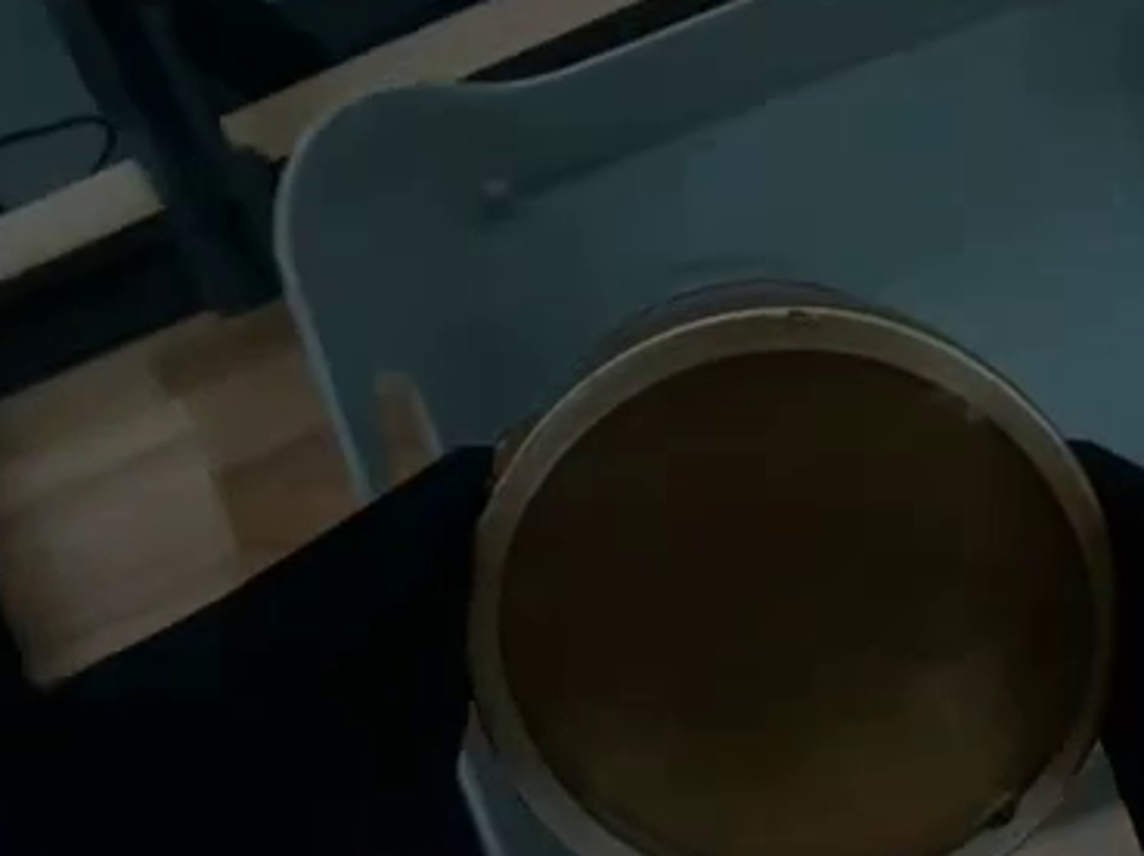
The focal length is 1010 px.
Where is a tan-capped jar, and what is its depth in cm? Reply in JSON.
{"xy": [795, 581], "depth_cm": 9.0}
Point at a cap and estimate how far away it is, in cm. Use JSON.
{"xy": [528, 686], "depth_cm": 9.1}
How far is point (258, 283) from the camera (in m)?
0.204
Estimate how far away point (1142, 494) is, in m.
0.090
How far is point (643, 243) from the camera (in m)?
0.227
